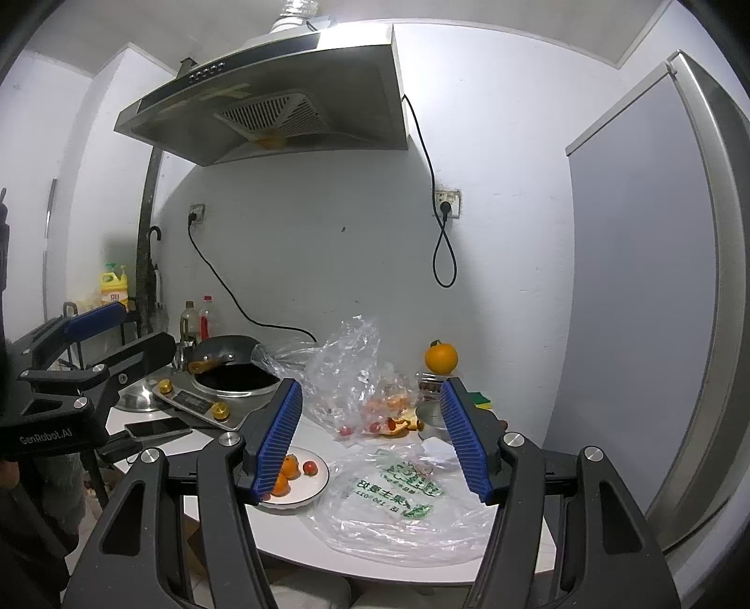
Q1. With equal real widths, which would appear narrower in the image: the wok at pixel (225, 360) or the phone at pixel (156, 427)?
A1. The wok

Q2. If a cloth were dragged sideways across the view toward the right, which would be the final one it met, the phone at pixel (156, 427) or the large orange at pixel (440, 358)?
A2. The large orange

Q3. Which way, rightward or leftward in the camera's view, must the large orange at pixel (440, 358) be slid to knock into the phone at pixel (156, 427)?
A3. Leftward

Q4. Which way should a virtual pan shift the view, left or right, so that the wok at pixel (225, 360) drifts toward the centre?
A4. Left

